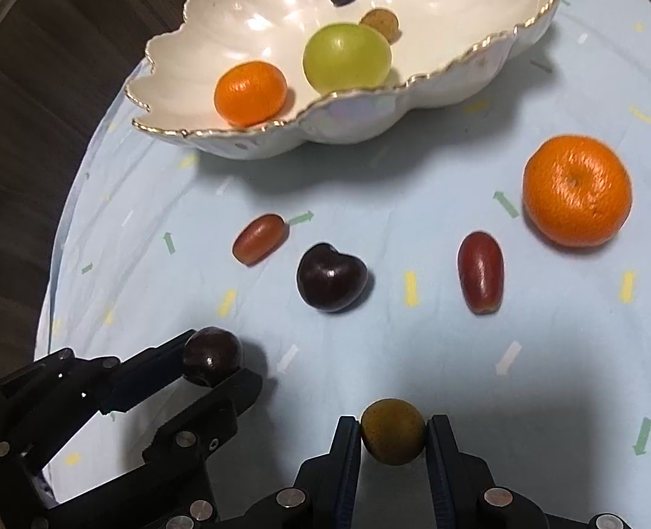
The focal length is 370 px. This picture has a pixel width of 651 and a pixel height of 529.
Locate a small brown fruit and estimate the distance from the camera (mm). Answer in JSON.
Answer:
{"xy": [381, 22], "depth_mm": 209}

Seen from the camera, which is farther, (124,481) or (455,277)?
(455,277)

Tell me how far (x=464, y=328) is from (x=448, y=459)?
7.2cm

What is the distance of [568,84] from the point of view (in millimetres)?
168

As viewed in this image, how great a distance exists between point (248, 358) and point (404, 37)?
0.228 metres

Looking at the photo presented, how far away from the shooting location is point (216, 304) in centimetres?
19.4

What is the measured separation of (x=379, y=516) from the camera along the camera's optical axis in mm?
124

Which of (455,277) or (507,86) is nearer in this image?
(455,277)

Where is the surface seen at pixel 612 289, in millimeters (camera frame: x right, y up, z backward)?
(119, -6, -122)

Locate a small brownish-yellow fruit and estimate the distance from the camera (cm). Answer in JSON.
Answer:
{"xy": [391, 430], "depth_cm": 10.4}

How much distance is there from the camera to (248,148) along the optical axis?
0.549ft

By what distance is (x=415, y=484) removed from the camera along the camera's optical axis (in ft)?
0.409

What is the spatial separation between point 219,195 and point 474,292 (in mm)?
162

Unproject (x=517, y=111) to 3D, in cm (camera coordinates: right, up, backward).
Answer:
(9.9, 8.9, -17.3)

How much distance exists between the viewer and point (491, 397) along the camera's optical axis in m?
0.127

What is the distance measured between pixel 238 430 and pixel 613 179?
0.643 feet

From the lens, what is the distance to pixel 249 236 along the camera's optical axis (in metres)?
0.188

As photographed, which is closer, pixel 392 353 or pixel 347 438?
pixel 347 438

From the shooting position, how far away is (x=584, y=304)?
0.411 feet
